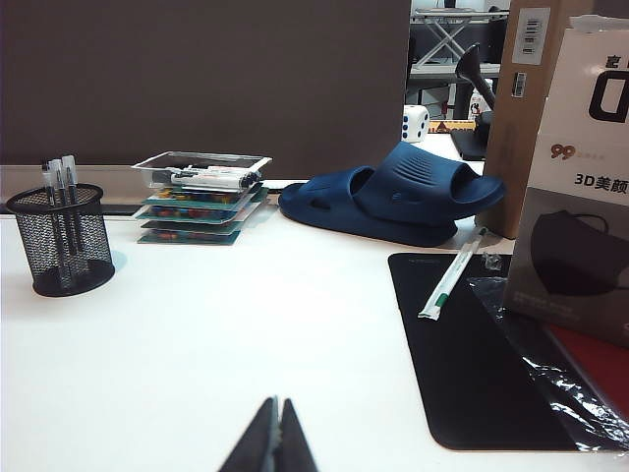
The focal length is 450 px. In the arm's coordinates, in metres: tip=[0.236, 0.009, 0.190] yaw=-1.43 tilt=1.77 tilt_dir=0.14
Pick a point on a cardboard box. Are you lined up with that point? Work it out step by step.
Cardboard box: at (568, 272)
Where the gripper would land if it went straight down: below the picture
Gap right in the picture ≈ 0.216 m
Gap up in the picture ≈ 0.279 m
Picture right, in the arm's axes = (cos(yaw), sin(yaw)) = (cos(-1.43), sin(-1.43)) = (0.140, -0.990)
Picture up, in the arm's axes = (-sin(yaw), cos(yaw)) = (0.990, 0.140)
Move = gap right * picture right + gap up * picture up = 0.216 * (0.140, -0.990) + 0.279 * (0.990, 0.140) = (0.306, -0.175) m
New position = tip + move = (0.236, 0.009) + (0.306, -0.175) = (0.542, -0.166) m
Length of the move = sqrt(0.306^2 + (-0.175)^2) = 0.353 m
Lined up (within 0.02 m)? 0.353 >= 0.02, so no
